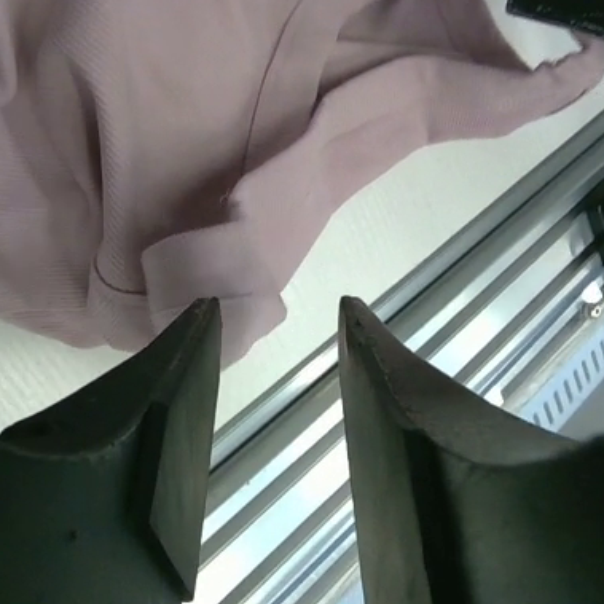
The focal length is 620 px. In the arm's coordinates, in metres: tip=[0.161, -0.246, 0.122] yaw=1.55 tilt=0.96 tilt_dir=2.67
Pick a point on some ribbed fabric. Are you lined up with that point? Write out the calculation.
Ribbed fabric: at (134, 64)
Spot straight below the gripper: (193, 290)
Error right in the picture ≈ -0.016 m
Error up in the picture ≈ 0.069 m
Picture right, in the arm's axes = (cos(yaw), sin(yaw)) = (cos(1.55), sin(1.55)) = (0.021, 1.000)
Picture up, in the arm's axes = (-sin(yaw), cos(yaw)) = (-1.000, 0.021)
Move = error right × picture right + error up × picture up = -0.016 × (0.021, 1.000) + 0.069 × (-1.000, 0.021) = (-0.069, -0.015) m
Target = tip + move = (0.161, -0.246) + (-0.069, -0.015) = (0.092, -0.261) m
Length of the move = √((-0.069)² + (-0.015)²) = 0.071 m
Lined up (within 0.02 m)? 0.071 ≥ 0.02, so no
